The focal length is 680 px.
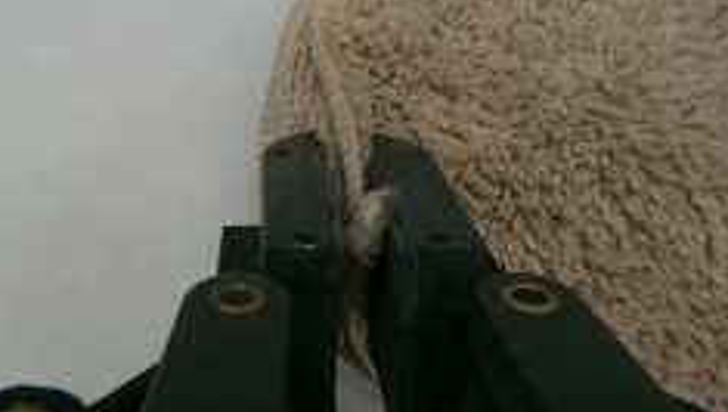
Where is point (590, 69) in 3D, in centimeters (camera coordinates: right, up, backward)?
(4.6, 2.9, -14.4)

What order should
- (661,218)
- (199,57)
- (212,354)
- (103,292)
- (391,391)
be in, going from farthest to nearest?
(199,57), (103,292), (661,218), (391,391), (212,354)

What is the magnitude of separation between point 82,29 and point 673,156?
0.141 metres

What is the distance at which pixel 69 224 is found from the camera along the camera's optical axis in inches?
5.85

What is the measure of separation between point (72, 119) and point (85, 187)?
2.0 centimetres

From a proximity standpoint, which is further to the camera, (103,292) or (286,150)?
(103,292)

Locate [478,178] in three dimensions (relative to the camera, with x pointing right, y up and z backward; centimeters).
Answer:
(2.1, 0.6, -13.2)

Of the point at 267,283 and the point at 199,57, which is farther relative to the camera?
the point at 199,57

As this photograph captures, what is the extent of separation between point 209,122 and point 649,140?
9.3 cm

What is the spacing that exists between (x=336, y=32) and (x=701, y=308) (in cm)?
8.5

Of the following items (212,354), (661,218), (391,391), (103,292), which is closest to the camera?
(212,354)

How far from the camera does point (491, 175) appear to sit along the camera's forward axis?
13.2 cm

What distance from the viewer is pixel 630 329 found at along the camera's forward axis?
0.114m

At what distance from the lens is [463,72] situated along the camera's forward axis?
144 mm

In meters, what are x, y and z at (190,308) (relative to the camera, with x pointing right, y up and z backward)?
(-0.018, -0.010, -0.067)

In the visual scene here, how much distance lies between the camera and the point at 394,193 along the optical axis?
0.292 ft

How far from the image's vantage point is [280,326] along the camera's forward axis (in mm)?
66

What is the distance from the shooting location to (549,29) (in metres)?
0.154

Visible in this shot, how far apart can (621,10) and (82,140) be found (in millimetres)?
129

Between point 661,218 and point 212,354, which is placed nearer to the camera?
point 212,354

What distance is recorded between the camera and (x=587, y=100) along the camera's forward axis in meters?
0.138

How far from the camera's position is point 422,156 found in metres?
0.099

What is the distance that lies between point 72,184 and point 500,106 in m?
0.098
